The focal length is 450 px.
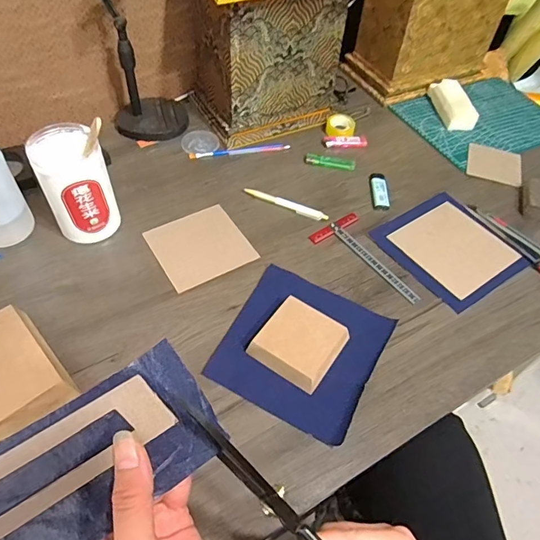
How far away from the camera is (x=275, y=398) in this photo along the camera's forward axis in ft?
1.66

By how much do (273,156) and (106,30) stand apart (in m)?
0.34

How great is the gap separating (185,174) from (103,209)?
0.18 meters

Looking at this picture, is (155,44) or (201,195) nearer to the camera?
(201,195)

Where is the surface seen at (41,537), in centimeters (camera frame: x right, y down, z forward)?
(-11.6, 13.6, 22.6)

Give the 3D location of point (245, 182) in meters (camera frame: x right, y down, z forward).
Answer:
(-0.040, -0.141, 0.724)

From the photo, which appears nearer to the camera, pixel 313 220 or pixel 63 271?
pixel 63 271

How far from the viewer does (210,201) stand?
0.69 m

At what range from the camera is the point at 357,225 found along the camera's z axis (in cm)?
67.9

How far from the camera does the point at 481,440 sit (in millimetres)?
1224

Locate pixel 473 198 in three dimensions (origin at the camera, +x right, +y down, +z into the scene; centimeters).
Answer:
(33.1, -11.7, 72.9)

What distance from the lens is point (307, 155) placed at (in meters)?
0.77

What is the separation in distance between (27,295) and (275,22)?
0.52 meters

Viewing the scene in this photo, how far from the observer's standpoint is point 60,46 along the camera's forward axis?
0.72 m

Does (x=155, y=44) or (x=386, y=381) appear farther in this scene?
(x=155, y=44)

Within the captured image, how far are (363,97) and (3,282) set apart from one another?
0.71 meters

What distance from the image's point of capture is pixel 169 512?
0.866 ft

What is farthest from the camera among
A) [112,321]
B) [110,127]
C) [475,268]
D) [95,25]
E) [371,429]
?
[110,127]

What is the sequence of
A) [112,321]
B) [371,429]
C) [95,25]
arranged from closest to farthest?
[371,429] < [112,321] < [95,25]

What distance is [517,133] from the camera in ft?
2.79

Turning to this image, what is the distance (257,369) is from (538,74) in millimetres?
1234

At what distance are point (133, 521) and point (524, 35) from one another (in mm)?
1352

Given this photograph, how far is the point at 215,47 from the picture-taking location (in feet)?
2.32
